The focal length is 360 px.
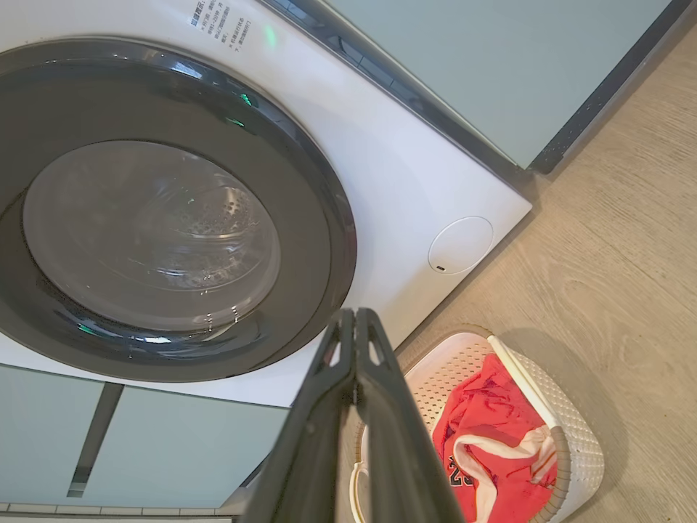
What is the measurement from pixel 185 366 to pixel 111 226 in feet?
0.816

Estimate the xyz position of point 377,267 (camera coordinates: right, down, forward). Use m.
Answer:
(0.044, 0.009, 0.558)

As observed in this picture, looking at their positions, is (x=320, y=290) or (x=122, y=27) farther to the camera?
(x=320, y=290)

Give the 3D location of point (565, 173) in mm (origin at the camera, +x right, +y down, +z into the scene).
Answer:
(347, -140, 565)

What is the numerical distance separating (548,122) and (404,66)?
0.751 feet

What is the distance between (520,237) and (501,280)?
0.077 m

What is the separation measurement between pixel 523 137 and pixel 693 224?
226 mm

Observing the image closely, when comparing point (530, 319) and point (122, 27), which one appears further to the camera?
point (530, 319)

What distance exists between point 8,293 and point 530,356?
2.283 feet

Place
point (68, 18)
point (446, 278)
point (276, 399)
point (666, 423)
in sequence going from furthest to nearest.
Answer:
point (276, 399) → point (446, 278) → point (666, 423) → point (68, 18)

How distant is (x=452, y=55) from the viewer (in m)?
0.409

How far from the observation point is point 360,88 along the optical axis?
400 mm

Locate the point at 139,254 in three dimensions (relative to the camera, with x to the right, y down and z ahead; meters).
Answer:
(-0.289, -0.010, 0.493)

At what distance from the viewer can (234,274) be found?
539 mm

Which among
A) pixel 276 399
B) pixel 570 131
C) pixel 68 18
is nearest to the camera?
pixel 68 18

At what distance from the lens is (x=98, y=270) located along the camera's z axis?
1.597 feet

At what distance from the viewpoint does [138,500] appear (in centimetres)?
90.7

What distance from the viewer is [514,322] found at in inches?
21.77

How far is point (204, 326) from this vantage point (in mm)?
569

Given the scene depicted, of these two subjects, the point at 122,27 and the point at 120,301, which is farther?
the point at 120,301

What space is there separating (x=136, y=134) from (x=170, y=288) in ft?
0.818

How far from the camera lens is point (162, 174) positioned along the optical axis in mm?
421

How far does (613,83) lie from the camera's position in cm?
47.6
